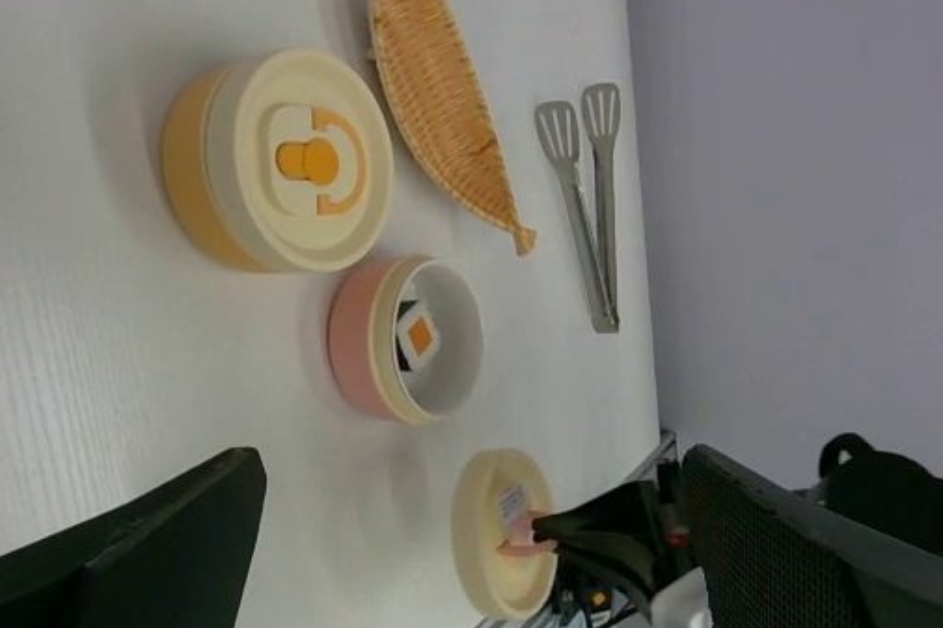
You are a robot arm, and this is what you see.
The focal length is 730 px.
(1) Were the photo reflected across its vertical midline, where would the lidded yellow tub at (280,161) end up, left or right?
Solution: right
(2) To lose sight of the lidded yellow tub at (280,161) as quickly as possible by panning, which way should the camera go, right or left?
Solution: right
